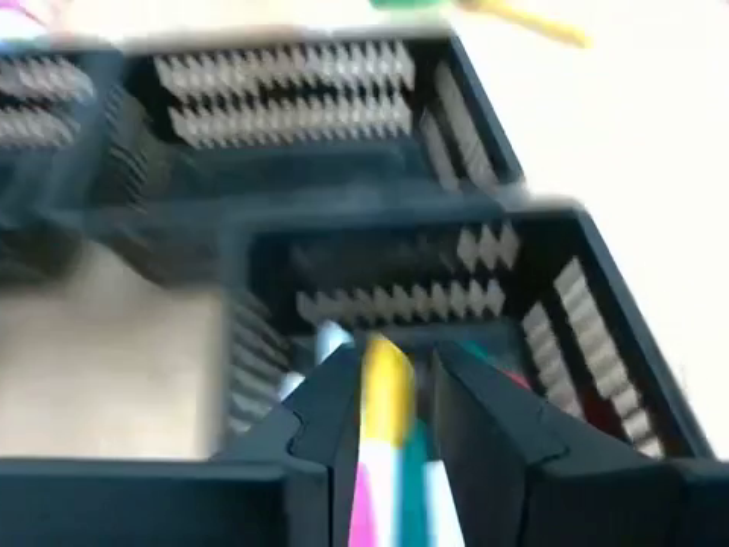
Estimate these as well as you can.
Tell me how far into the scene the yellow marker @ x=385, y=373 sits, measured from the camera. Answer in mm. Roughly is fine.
approx. 163 mm
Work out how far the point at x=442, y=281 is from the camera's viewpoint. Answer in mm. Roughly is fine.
approx. 173 mm
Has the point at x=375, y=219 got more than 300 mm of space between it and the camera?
no
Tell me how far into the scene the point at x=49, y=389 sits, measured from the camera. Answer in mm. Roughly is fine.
approx. 173 mm
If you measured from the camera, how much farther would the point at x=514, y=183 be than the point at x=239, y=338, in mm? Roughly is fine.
approx. 34 mm
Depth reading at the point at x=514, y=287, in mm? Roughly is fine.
approx. 178 mm
